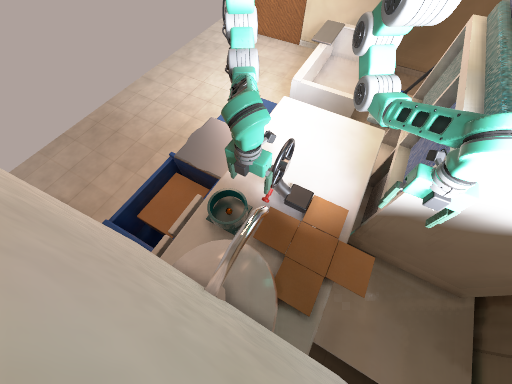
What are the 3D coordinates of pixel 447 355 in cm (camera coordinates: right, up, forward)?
(81.7, -69.7, 88.4)

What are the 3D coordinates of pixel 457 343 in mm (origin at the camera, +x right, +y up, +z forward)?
(879, -661, 904)

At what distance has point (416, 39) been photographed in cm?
250.0

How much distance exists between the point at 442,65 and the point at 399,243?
33.84 inches

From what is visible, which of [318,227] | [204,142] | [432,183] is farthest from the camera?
[204,142]

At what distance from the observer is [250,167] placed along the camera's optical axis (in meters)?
0.51

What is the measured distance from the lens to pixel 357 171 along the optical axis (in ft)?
3.25

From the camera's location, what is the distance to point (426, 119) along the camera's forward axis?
43.1cm

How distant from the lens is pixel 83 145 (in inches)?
86.67

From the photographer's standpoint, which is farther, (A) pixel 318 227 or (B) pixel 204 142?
(B) pixel 204 142

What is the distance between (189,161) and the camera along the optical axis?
4.017 feet

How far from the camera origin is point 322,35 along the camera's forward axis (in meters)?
2.34

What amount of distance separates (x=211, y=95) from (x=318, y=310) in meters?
2.60

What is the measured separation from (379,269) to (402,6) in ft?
3.45

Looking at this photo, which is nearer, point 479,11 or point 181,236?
point 181,236

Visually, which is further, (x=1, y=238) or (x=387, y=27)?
(x=387, y=27)

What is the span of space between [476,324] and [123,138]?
3.03 meters

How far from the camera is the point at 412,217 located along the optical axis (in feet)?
2.40

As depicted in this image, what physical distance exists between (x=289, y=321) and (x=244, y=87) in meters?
0.72

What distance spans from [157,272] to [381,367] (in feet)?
3.56

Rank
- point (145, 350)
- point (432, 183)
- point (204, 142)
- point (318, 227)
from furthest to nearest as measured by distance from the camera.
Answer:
point (204, 142) > point (318, 227) > point (432, 183) > point (145, 350)

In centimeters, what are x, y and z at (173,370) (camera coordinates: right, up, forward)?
(-2.6, -5.6, 6.4)

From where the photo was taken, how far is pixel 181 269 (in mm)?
627
